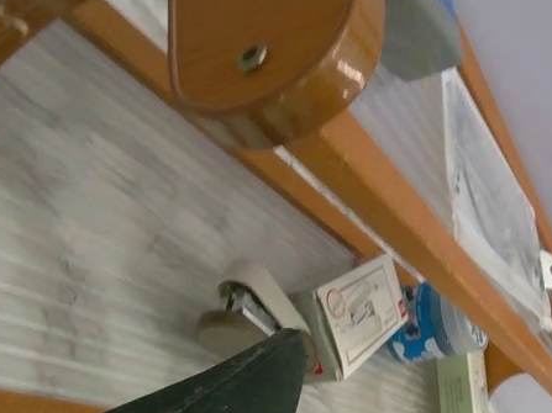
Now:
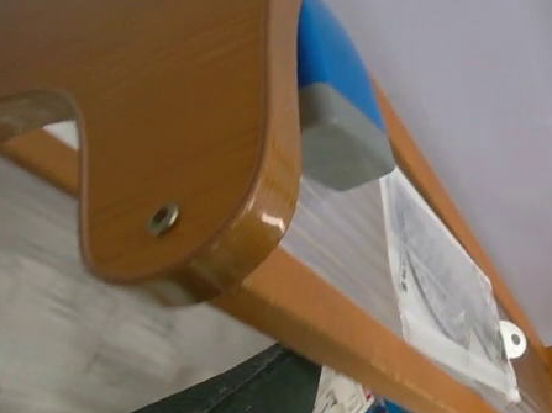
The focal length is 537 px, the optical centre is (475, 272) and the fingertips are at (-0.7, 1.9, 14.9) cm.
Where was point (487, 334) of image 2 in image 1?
[528, 258]
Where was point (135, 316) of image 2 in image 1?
[192, 205]
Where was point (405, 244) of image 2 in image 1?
[461, 150]
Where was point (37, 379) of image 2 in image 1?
[105, 249]
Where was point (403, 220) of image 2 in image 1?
[460, 127]
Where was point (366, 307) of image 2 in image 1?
[422, 195]
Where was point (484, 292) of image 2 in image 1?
[528, 218]
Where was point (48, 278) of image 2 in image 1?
[116, 156]
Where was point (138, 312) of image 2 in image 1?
[196, 201]
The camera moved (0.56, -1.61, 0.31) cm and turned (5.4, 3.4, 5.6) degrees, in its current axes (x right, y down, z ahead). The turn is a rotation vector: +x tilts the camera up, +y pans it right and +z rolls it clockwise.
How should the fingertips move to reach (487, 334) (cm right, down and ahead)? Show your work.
Match in image 1: (528, 258)
Lens distortion: small
Without the rotation = (528, 258) rotated by (-5.4, -3.4, -5.6) degrees = (497, 305)
Shift in y = 305 − 334 = -29 px
Pixels from centre = 305 − 272 = 33 px
Depth = (focal length × move down − pixels from centre × move ahead) / shift = (537 × (-1.61) − 33 × 0.31) / (-29) = (-864.57 − 10.23) / (-29) = -874.8 / (-29) = 30.2 cm
Right of the camera = (x − centre x) × depth / focal length = (487 − 475) × 30.2 / 537 = 0.7 cm
Down from the camera = (y − centre y) × depth / focal length = (334 − 272) × 30.2 / 537 = 3.5 cm
From the fingertips = (right, down, depth) − fingertips = (0.7, 3.5, 30.2) − (-0.7, 1.9, 14.9) = (1.4, 1.6, 15.3) cm
If I closed now, would that point be between the fingertips? no
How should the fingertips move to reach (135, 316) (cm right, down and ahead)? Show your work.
Match in image 1: (192, 205)
Lens distortion: small
Without the rotation = (192, 205) rotated by (-5.4, -3.4, -5.6) degrees = (149, 285)
Shift in y = 285 − 316 = -31 px
Pixels from centre = 285 − 272 = 13 px
Depth = (focal length × move down − pixels from centre × move ahead) / shift = (537 × (-1.61) − 13 × 0.31) / (-31) = (-864.57 − 4.03) / (-31) = -868.6 / (-31) = 28.0 cm
Right of the camera ≈ -18.0 cm
Down from the camera ≈ 2.3 cm
From the fingertips = (right, down, depth) − fingertips = (-18.0, 2.3, 28.0) − (-0.7, 1.9, 14.9) = (-17.3, 0.4, 13.1) cm
If I closed now, would that point be between the fingertips? no
